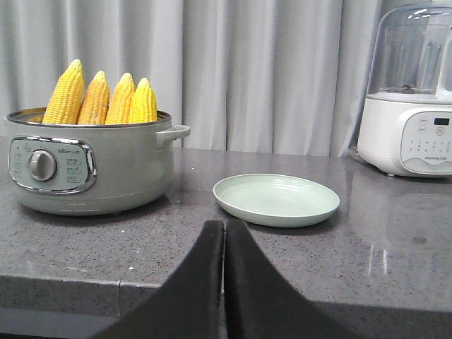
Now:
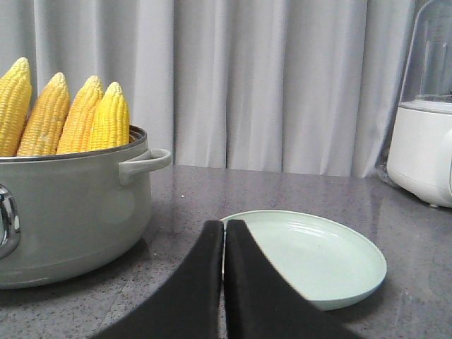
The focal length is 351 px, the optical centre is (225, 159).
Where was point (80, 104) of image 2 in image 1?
[119, 94]
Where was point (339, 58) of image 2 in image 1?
[318, 58]
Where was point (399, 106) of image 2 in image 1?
[366, 98]
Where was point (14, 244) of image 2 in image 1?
[92, 183]
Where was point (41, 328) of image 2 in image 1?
[111, 236]
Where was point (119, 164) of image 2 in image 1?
[156, 133]
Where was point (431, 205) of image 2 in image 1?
[388, 175]
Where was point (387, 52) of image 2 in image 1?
[357, 54]
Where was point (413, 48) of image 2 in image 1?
[377, 50]
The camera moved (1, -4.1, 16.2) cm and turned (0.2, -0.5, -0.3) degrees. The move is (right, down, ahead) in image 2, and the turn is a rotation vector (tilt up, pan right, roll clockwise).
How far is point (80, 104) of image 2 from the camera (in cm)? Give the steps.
Match in image 1: (119, 94)
Lens distortion: small
Without the rotation = (119, 94) rotated by (-0.2, 0.5, 0.3) degrees = (123, 95)
Disparity in x = 123 − 80 = 43 px
Pixels from centre = 123 − 225 = -102 px
Depth = (focal length × move right − pixels from centre × move ahead) ÷ disparity = (351 × 1 − (-102) × 16.2) ÷ 43 = (351 − (-1652.4)) ÷ 43 = 2003.4 ÷ 43 = 46.6 cm
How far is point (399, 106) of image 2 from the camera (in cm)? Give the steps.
Match in image 1: (366, 98)
Lens distortion: small
Without the rotation = (366, 98) rotated by (-0.2, 0.5, 0.3) degrees = (370, 100)
Disparity in x = 370 − 399 = -29 px
Pixels from centre = 370 − 225 = 145 px
Depth = (focal length × move right − pixels from centre × move ahead) ÷ disparity = (351 × 1 − 145 × 16.2) ÷ (-29) = (351 − 2349) ÷ (-29) = -1998 ÷ (-29) = 68.9 cm
